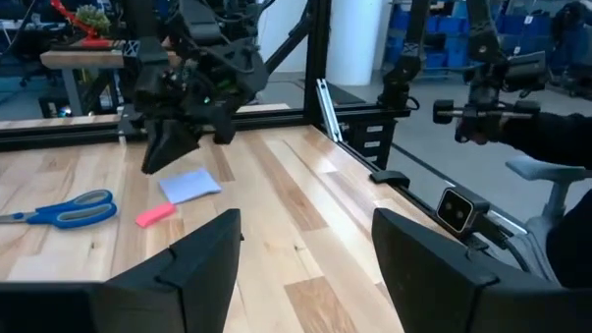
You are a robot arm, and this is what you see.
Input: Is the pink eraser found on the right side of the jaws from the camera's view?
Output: no
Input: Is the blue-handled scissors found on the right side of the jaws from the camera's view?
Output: no
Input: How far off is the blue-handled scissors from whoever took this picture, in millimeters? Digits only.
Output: 407
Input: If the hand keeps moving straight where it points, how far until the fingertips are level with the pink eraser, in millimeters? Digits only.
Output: 280
